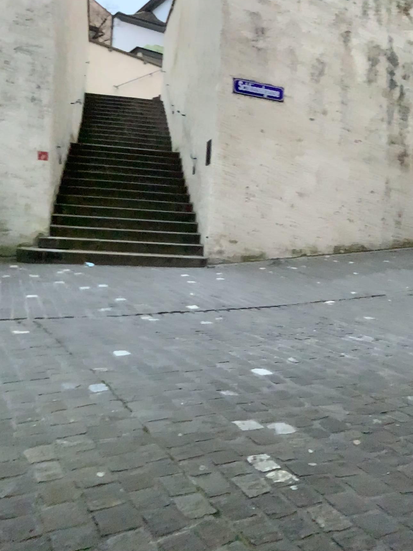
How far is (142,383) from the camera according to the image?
231 centimetres

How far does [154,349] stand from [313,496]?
160 cm

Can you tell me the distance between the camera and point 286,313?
418 centimetres

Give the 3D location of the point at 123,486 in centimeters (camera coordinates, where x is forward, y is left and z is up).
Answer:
(143, 23, -59)

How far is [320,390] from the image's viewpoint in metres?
2.35

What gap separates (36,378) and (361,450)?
1412mm

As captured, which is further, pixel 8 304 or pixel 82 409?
pixel 8 304

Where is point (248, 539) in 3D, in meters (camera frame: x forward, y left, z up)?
(1.25, -0.10, -0.64)

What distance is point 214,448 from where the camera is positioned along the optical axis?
67.3 inches

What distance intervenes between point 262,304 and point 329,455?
9.44ft

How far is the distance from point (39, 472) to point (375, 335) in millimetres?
2630

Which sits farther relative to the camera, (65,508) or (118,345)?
(118,345)

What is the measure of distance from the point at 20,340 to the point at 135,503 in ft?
6.30

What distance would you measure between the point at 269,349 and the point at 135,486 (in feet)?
5.58

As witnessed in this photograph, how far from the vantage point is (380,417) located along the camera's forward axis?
6.79 feet

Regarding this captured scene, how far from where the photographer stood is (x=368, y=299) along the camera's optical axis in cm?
495

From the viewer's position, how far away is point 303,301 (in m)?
4.75

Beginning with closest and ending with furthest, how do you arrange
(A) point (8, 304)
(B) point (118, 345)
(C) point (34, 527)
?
1. (C) point (34, 527)
2. (B) point (118, 345)
3. (A) point (8, 304)

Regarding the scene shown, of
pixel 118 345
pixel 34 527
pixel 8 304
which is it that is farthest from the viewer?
pixel 8 304

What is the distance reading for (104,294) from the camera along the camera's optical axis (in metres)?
4.85

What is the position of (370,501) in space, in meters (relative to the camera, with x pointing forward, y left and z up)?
(1.45, -0.46, -0.64)

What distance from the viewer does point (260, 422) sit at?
1954 mm
